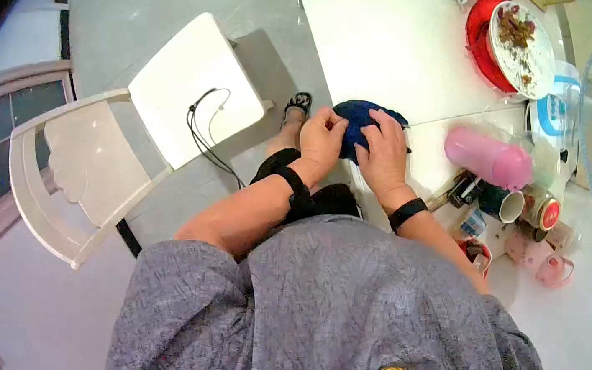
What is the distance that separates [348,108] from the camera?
45.1 centimetres

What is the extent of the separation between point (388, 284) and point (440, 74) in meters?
0.437

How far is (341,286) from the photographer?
0.609ft

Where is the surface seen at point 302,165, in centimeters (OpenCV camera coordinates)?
(0.9, -3.0, 40.4)

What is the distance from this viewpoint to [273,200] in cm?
35.8

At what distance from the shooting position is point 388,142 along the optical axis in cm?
40.1

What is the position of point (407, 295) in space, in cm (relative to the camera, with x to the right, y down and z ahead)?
(9.1, 9.2, 18.6)

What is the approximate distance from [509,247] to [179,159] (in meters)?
1.080

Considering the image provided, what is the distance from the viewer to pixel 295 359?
0.446 ft

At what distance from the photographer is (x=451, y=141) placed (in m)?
0.439

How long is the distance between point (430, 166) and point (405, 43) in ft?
0.862

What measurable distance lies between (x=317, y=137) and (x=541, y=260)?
2.061 feet

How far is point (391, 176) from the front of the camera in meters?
0.404

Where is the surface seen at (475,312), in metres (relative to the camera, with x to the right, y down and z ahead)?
(0.166, 0.116, 0.176)

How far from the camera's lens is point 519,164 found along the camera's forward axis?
275 mm

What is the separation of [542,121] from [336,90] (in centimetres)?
49.2

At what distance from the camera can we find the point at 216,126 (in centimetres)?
78.4

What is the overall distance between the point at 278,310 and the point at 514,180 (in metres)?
0.376
